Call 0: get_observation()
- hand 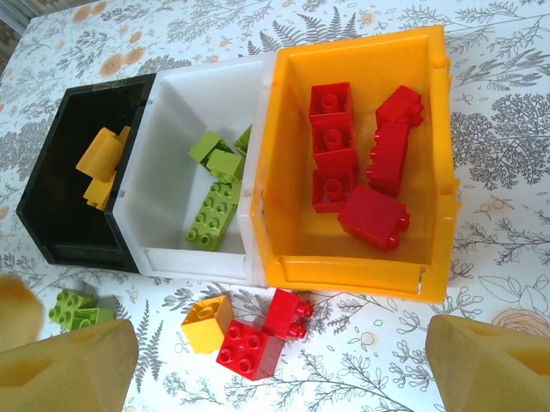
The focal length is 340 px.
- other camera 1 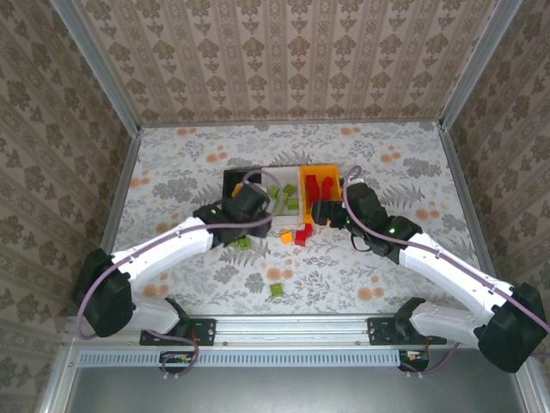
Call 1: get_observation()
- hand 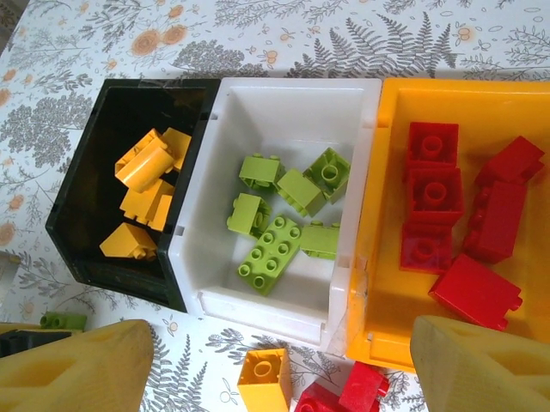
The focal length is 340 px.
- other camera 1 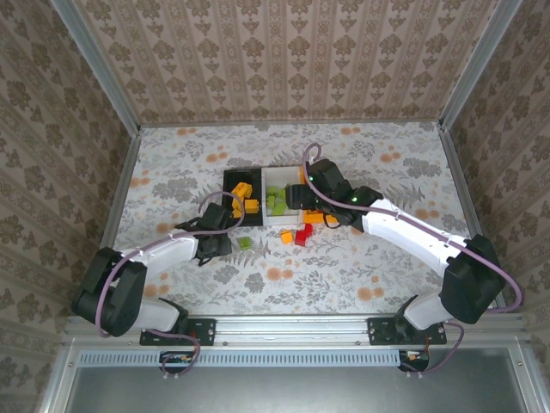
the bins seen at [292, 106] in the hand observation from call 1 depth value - 10.2 in
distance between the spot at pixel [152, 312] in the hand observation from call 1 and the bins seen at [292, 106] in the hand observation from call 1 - 8.6 in
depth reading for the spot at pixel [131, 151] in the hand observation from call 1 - 11.7 in
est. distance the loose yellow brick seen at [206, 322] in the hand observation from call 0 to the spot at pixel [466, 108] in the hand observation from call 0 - 10.8 in
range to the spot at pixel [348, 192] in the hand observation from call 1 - 8.0 in
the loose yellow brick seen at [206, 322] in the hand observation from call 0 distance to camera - 10.1 in
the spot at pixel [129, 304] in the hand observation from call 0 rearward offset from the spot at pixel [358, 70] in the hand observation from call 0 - 2.5 in
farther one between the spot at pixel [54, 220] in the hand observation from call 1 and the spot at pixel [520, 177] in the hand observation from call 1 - the spot at pixel [54, 220] in the hand observation from call 1
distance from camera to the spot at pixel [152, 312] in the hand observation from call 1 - 11.9 in
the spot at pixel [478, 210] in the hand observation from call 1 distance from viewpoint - 8.8 in
